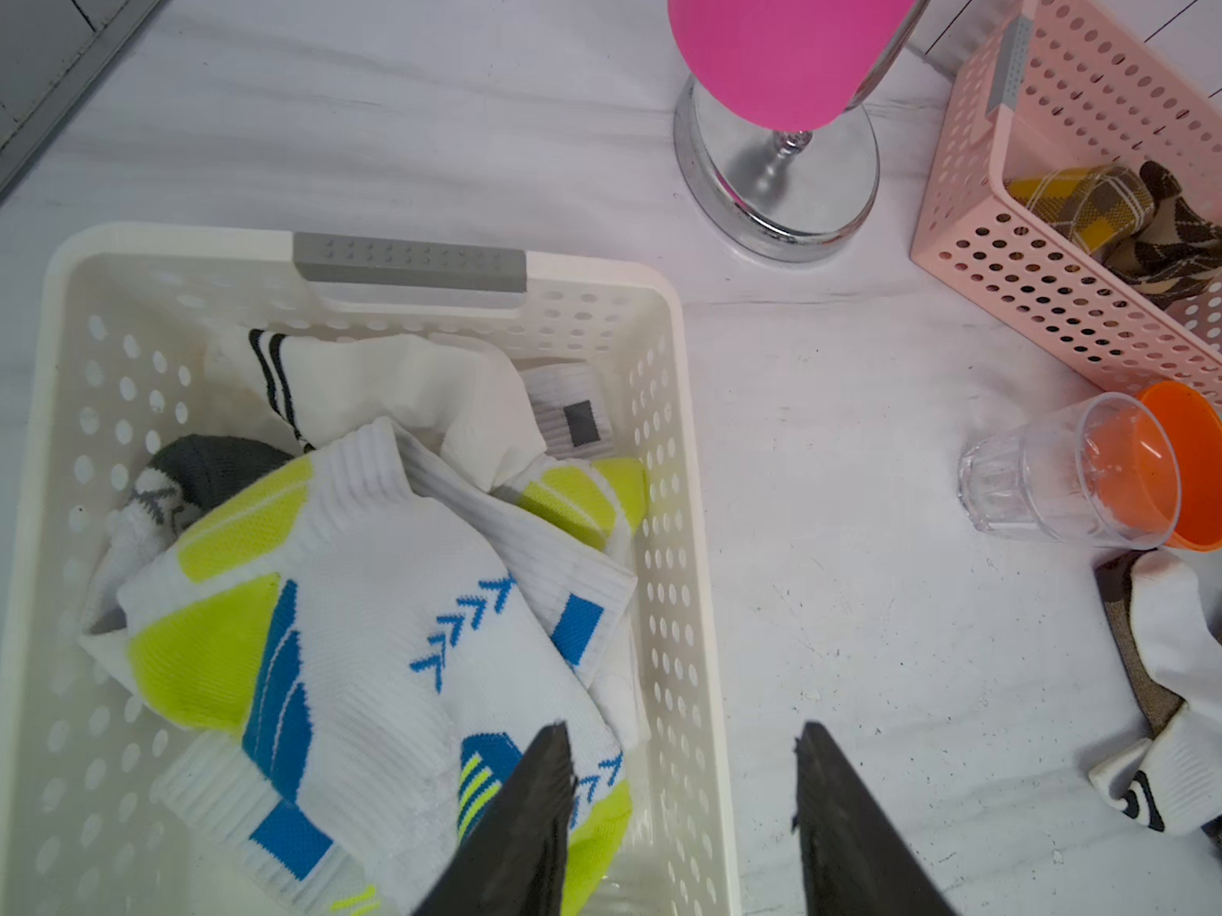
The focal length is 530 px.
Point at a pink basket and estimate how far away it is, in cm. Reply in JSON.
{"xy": [1066, 96], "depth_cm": 43.2}
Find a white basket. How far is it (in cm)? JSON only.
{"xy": [86, 848], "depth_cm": 15.6}
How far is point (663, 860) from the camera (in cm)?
25.0
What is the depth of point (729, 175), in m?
0.320
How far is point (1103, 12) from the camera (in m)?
0.381
